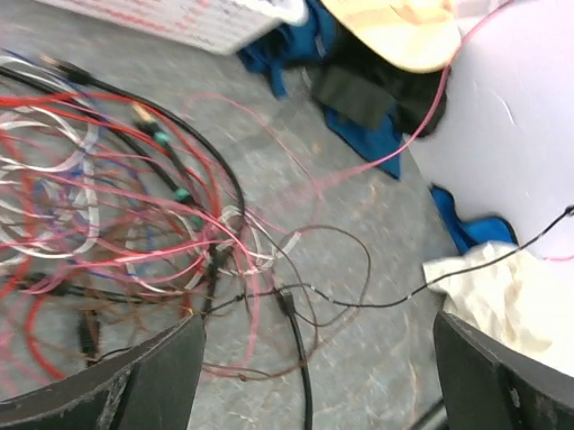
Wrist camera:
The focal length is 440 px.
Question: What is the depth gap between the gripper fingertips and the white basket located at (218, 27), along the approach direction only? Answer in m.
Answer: The white basket located at (218, 27) lies ahead of the gripper tips, along the gripper axis, by 0.399 m.

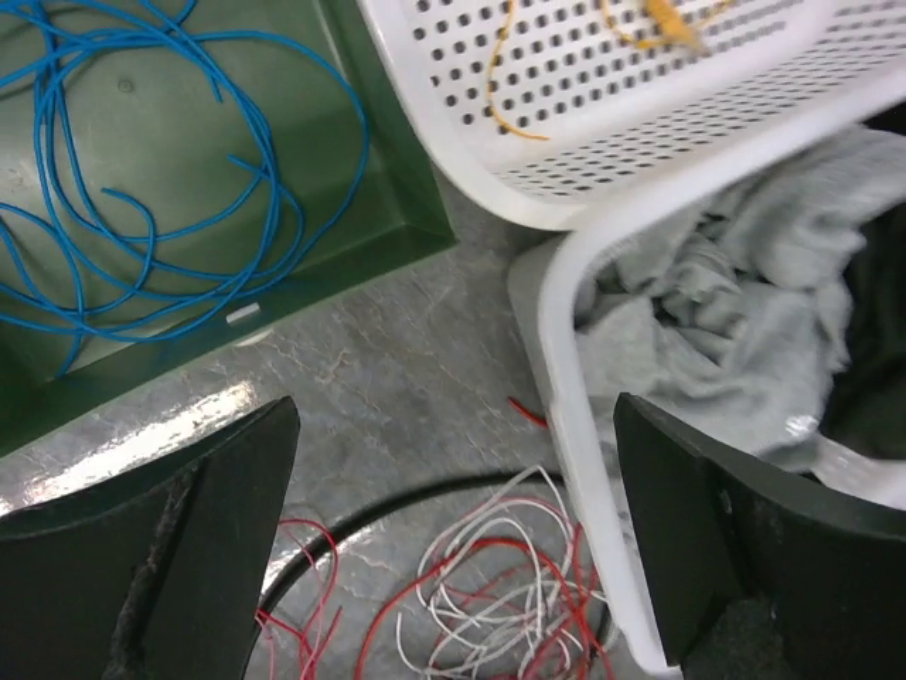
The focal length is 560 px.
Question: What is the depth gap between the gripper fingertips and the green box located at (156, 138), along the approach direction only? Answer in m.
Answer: The green box located at (156, 138) lies ahead of the gripper tips, along the gripper axis, by 0.129 m.

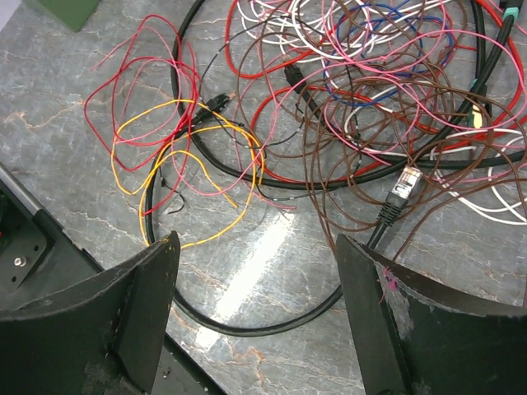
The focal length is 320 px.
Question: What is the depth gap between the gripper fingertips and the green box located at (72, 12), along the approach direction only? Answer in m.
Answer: The green box located at (72, 12) lies ahead of the gripper tips, along the gripper axis, by 0.353 m.

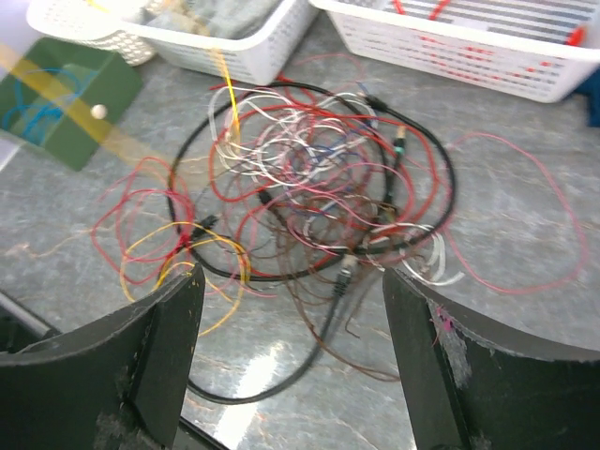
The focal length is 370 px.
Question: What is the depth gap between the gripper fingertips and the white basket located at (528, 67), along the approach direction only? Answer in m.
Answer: The white basket located at (528, 67) lies ahead of the gripper tips, along the gripper axis, by 0.282 m.

